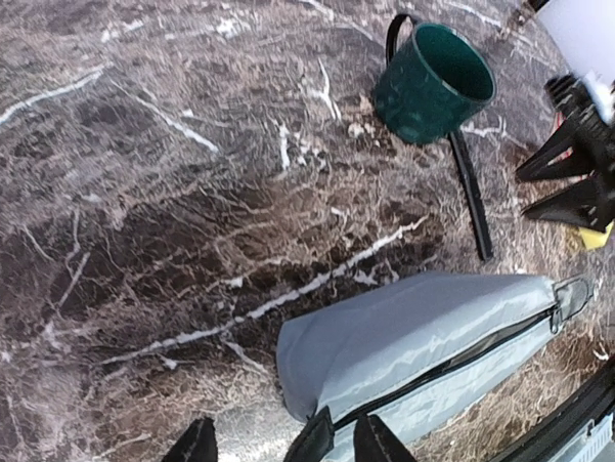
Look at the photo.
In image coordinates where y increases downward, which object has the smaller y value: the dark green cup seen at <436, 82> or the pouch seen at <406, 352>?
the dark green cup

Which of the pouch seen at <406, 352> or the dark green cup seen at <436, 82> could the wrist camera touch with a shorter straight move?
the pouch

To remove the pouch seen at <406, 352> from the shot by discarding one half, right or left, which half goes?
right

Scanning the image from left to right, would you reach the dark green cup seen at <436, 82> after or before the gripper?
after

